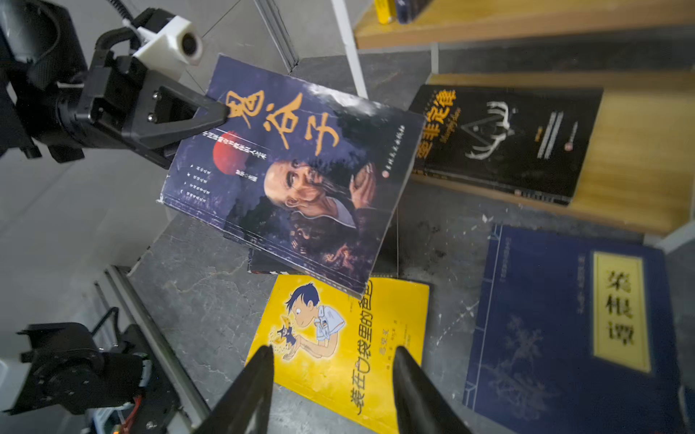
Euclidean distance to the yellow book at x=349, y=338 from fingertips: 20 cm
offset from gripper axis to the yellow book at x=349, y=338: right by 2 cm and down by 16 cm
